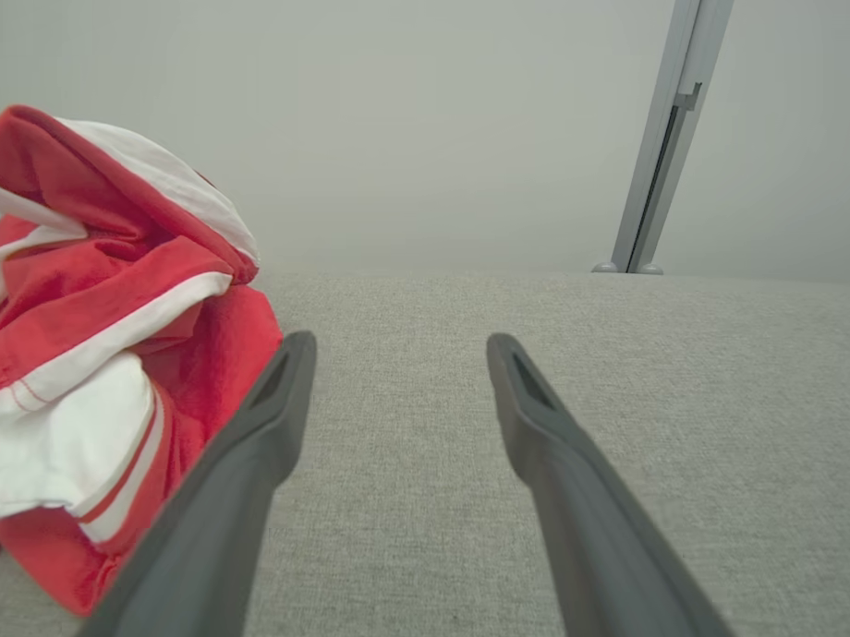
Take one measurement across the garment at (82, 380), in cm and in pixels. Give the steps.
True span ≈ 18.8 cm
Endpoints: (23, 567), (157, 143)
Apparent span = √((157 - 23)² + (567 - 143)²) = 445 px
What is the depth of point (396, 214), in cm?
69.7
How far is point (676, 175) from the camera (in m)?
0.633
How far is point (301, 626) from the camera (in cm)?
16.6
